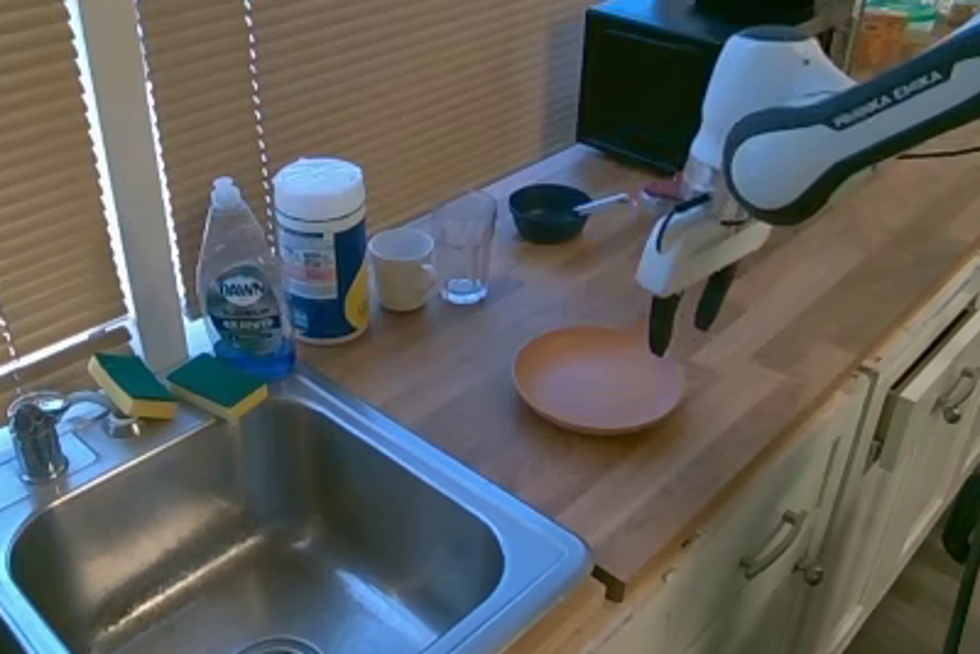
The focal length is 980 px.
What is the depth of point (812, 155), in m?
0.782
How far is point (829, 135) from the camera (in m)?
0.772
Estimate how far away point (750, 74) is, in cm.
88.4
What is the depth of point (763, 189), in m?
0.811
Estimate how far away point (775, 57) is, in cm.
87.2
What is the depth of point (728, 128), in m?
0.913
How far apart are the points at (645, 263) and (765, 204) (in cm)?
16.6
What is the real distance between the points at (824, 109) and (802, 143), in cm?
3.1
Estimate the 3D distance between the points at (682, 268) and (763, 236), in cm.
15.2
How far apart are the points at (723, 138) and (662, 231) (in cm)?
10.3
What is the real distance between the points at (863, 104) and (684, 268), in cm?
26.2
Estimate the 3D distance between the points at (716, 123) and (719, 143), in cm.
2.0
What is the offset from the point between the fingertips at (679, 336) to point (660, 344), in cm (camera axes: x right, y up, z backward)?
-3.2, -0.5, 4.1
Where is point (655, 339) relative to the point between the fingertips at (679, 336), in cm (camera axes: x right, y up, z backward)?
-3.7, 0.0, 3.9
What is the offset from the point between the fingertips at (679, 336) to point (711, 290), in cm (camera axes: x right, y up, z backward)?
3.4, 5.1, 0.3
